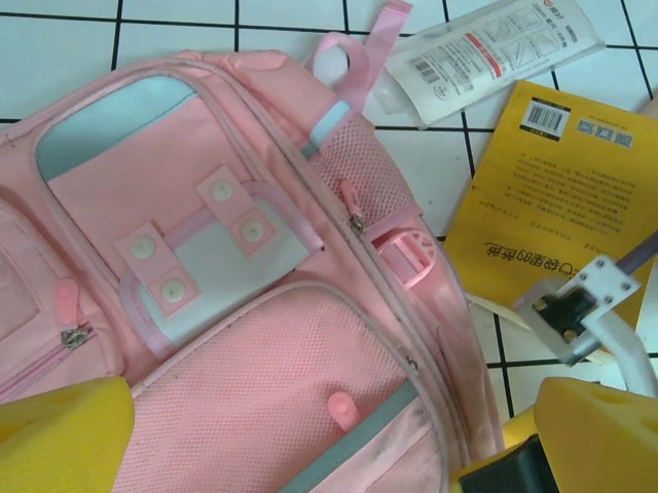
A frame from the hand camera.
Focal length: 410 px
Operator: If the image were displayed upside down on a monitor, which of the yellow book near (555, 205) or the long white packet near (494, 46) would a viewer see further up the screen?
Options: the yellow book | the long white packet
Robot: the yellow book
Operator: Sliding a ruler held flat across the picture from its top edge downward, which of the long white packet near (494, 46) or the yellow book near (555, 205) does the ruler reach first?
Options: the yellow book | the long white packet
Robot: the long white packet
